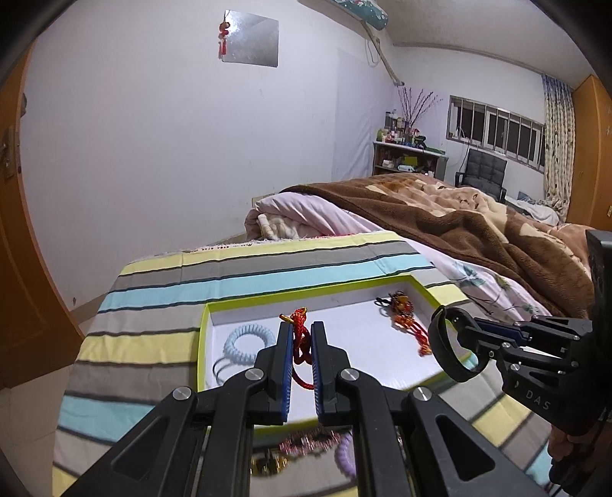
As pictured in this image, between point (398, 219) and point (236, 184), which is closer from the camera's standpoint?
point (398, 219)

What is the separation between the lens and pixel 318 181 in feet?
5.941

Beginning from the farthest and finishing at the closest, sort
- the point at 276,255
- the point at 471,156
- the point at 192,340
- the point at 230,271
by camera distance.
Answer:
the point at 471,156 > the point at 276,255 > the point at 230,271 > the point at 192,340

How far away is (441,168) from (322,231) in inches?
85.99

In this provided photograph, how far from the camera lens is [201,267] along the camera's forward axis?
37.6 centimetres

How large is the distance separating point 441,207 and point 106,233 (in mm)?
1604

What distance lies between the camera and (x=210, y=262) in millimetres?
391

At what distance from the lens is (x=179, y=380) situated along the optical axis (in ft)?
0.651

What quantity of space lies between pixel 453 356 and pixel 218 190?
1.362 metres

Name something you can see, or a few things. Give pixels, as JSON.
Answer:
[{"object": "red cord bracelet", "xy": [300, 344]}]

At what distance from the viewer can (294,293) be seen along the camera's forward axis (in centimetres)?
28.2

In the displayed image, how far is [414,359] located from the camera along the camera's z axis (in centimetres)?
22.9

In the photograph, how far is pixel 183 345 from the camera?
0.239 meters

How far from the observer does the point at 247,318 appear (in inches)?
10.89

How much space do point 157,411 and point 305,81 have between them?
181.6cm

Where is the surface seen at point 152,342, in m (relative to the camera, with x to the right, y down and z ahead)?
(-0.186, 0.093, 0.235)

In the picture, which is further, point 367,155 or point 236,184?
point 367,155

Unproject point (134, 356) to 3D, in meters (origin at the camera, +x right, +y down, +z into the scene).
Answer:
(-0.201, 0.107, 0.211)
